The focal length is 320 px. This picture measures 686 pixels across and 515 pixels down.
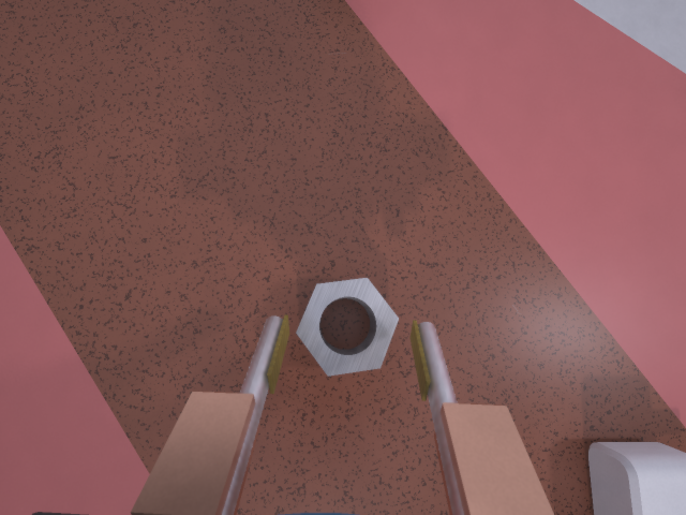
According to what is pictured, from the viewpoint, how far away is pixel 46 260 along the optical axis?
155 mm

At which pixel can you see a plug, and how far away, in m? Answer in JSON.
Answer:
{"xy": [637, 479], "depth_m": 0.131}

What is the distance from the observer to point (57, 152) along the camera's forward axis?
0.164 meters

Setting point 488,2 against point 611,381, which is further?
point 488,2

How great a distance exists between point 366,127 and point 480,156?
0.064 metres

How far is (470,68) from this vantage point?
18.6 centimetres

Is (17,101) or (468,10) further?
(468,10)

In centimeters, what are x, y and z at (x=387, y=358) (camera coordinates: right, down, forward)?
(2.1, 4.9, 15.7)

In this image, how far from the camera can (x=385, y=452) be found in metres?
0.150

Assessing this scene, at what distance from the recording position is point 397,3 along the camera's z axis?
7.47 inches

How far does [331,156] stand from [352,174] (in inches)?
0.58

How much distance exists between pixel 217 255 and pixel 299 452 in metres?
0.100

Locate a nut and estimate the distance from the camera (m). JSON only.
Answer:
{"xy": [376, 326], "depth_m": 0.139}

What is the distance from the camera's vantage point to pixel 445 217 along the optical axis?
0.558 feet

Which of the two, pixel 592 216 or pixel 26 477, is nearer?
pixel 26 477

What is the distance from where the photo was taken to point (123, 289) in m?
0.155

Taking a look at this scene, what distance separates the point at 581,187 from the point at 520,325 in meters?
0.085

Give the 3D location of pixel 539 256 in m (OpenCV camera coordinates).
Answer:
(0.103, 0.000, 0.170)

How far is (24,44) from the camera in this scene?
0.172m
